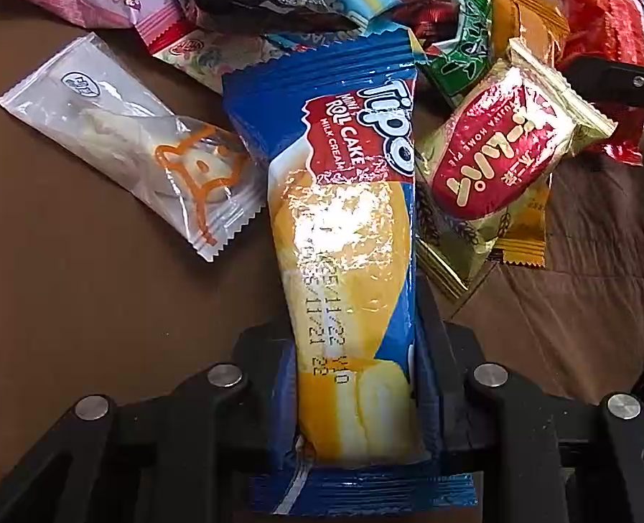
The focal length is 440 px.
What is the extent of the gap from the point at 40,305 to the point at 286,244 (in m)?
0.096

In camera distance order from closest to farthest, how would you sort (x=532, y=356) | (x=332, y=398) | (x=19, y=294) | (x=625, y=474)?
(x=625, y=474) < (x=332, y=398) < (x=19, y=294) < (x=532, y=356)

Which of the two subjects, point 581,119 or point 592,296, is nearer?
point 581,119

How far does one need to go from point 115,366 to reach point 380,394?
9.0 cm

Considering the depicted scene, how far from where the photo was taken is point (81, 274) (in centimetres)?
14.0

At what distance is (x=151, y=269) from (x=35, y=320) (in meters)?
0.048

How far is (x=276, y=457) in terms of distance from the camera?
0.074 m

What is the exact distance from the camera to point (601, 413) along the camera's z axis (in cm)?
6.9

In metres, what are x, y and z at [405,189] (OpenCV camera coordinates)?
(0.021, -0.018, 0.107)

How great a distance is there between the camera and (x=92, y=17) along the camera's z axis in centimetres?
16.1

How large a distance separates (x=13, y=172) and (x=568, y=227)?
259mm

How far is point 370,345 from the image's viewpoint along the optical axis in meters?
0.101

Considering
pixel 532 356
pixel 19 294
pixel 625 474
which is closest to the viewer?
pixel 625 474

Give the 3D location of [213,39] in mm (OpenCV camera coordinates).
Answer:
(-48, -92, 167)

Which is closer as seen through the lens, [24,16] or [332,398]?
[332,398]

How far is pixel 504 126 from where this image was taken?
5.21 inches

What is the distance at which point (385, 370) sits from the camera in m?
0.099

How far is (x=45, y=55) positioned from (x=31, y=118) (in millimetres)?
38

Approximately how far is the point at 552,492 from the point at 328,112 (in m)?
0.104

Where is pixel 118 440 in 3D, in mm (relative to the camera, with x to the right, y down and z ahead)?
(-39, 36, 73)

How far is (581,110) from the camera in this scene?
133 millimetres

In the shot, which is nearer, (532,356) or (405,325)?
(405,325)

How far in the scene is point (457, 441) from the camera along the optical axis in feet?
0.235
